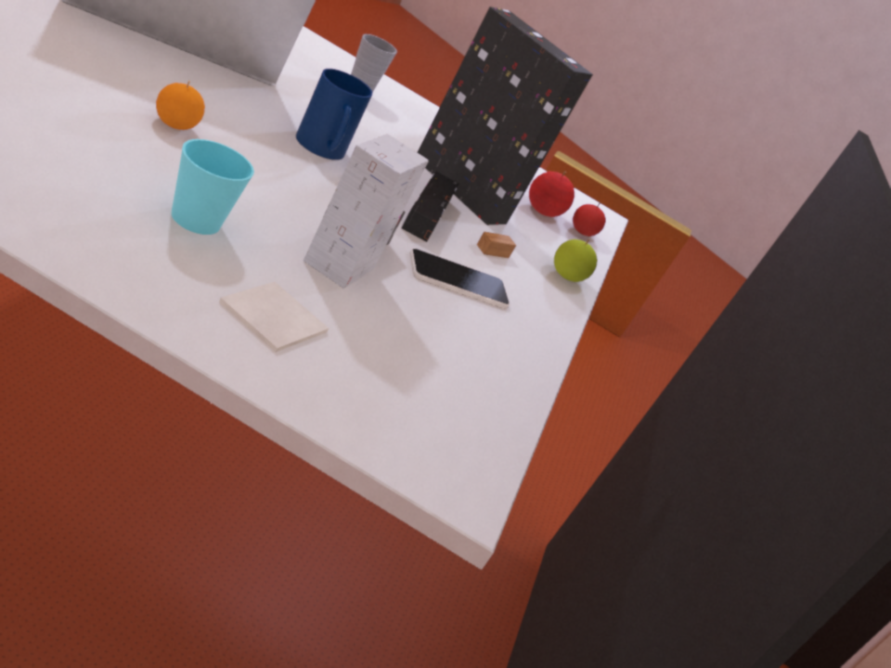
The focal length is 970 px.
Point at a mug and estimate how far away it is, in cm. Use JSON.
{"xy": [333, 114], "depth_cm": 149.2}
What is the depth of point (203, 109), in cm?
137.3
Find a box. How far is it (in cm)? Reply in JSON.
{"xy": [430, 206], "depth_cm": 147.8}
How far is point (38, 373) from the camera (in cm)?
203.3
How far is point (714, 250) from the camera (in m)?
4.660
